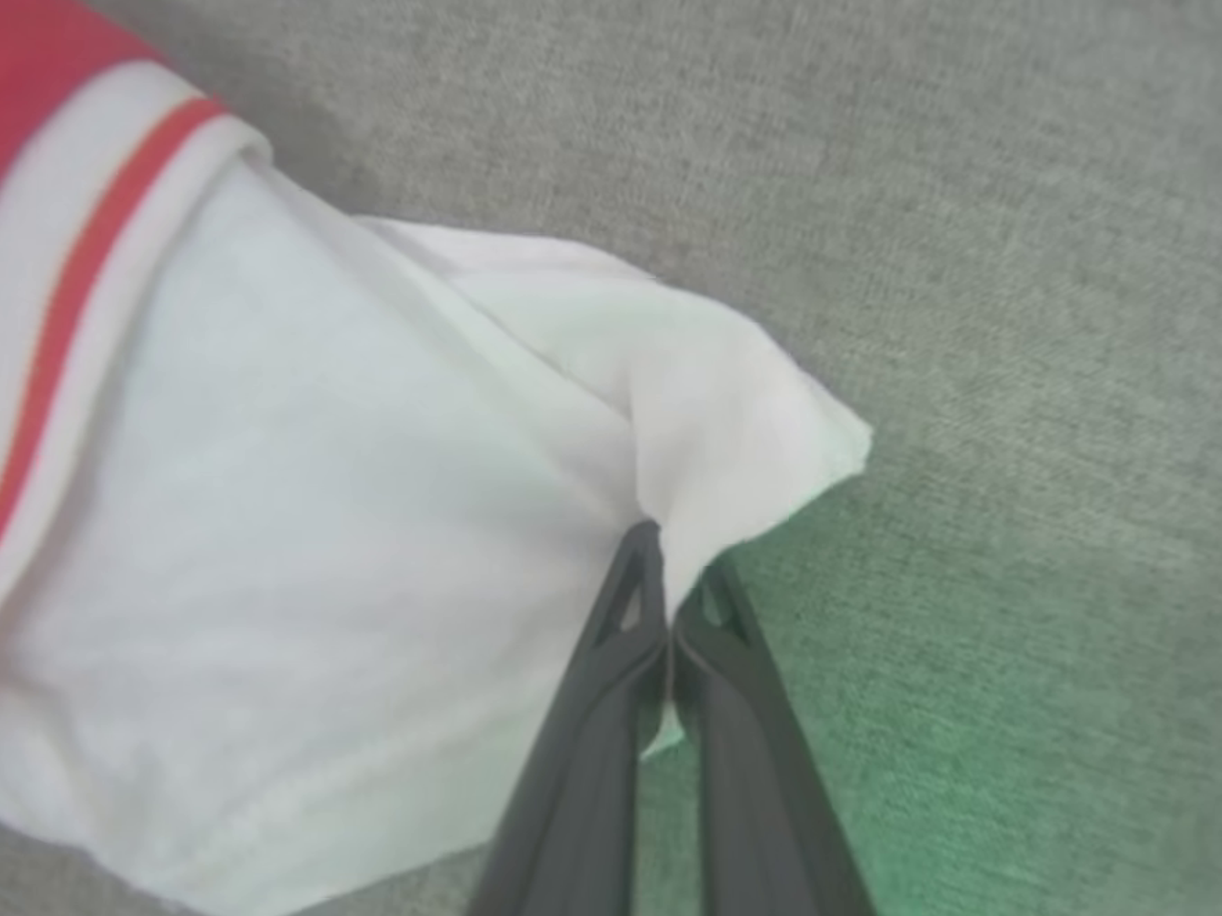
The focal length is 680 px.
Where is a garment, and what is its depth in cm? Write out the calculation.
Position in the image: (229, 444)
Endpoints: (22, 831), (320, 200)
Span in pixels = √((320 − 22)² + (831 − 200)²) = 698 px
Actual span ≈ 9.8 cm
Depth = focal length × actual span / span in pixels = 680 × 9.8 / 698 = 9.5 cm
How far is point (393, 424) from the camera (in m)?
0.091
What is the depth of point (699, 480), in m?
0.090
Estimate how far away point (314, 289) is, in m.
0.091
